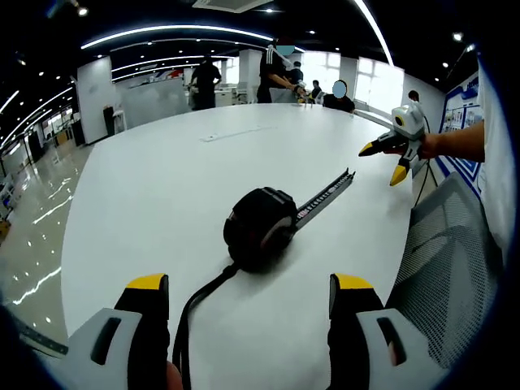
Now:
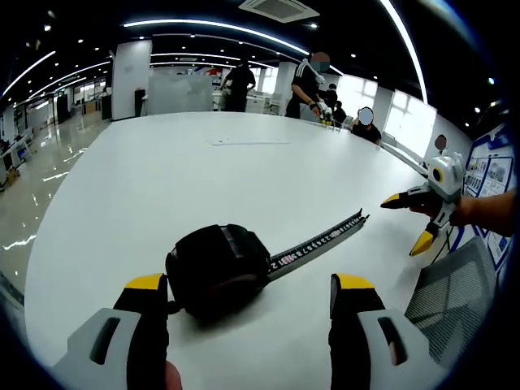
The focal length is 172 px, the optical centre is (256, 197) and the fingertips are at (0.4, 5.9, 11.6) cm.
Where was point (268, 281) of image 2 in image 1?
[296, 230]
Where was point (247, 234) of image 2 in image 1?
[278, 191]
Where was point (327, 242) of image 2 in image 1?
[327, 197]
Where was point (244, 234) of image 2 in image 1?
[276, 191]
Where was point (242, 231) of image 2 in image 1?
[274, 190]
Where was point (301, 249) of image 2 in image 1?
[310, 205]
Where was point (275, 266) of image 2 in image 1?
[297, 217]
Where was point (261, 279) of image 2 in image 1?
[292, 226]
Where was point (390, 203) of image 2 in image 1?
[366, 151]
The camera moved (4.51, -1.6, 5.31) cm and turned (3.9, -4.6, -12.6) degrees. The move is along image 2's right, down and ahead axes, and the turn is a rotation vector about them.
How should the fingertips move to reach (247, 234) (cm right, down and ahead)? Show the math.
Same point in image 1: (278, 191)
Lens distortion: small
With the camera's turn undone = (278, 191) rotated by (-3.9, 4.6, 12.6) degrees = (292, 209)
Disparity in x = 292 - 247 = 45 px
Pixels from centre = 292 - 256 = 36 px
Depth = (focal length · move right - pixels from centre · move ahead) / disparity = (172 · 4.51 - 36 · 5.31) / 45 = (775.72 - 191.16) / 45 = 584.56 / 45 = 13.0 cm
Right of the camera = (x - centre x) · depth / focal length = (247 - 256) · 13.0 / 172 = -0.7 cm
Down from the camera = (y - centre y) · depth / focal length = (234 - 197) · 13.0 / 172 = 2.8 cm
Offset = (right, down, depth) - fingertips = (-0.7, 2.8, 13.0) - (0.4, 5.9, 11.6) = (-1.1, -3.1, 1.4) cm
Between the fingers? no
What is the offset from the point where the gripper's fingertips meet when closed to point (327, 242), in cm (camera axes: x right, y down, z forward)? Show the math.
Same point in image 1: (327, 197)
Lens distortion: too large to triangulate
Depth by eye ≈ 23.2 cm
Right of the camera ≈ 10.4 cm
Down from the camera ≈ 6.6 cm
Offset = (right, down, depth) - fingertips = (10.4, 6.6, 23.2) - (0.4, 5.9, 11.6) = (10.0, 0.7, 11.6) cm
Between the fingers? no
